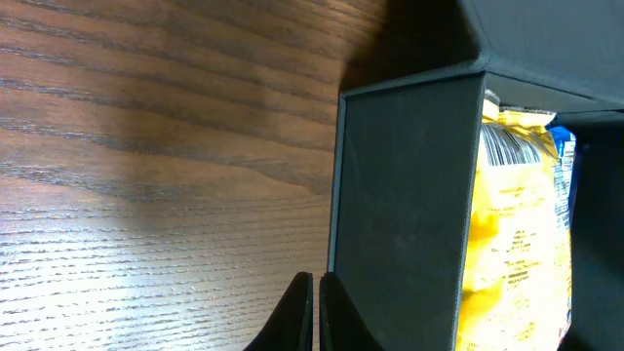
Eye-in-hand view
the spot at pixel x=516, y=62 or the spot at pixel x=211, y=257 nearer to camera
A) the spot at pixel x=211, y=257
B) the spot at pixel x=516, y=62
B)
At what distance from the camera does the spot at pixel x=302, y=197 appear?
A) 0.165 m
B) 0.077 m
A)
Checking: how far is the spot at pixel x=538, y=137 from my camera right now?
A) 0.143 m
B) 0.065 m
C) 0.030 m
A)
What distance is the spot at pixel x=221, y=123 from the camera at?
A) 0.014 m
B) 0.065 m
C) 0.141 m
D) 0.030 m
C)
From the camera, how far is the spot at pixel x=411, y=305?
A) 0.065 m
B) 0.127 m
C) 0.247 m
B)
